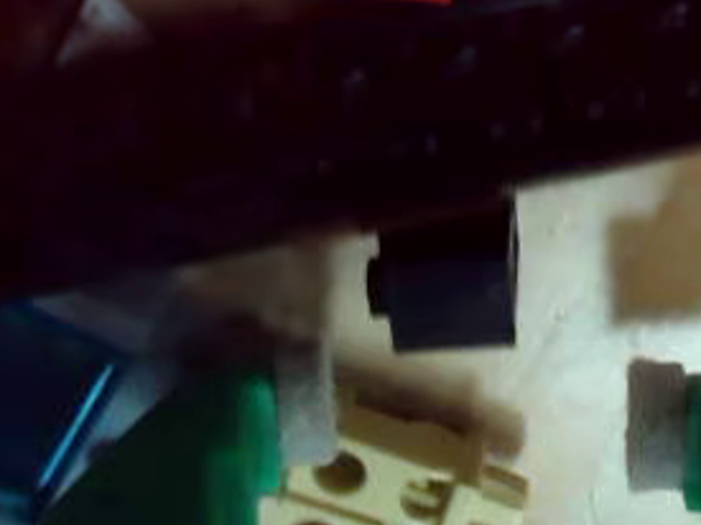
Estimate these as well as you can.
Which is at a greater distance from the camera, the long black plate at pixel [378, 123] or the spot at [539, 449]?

the spot at [539, 449]

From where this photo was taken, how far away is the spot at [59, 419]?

10.9 cm

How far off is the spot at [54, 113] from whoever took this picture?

9.4 cm

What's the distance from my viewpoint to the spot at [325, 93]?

9.0 cm

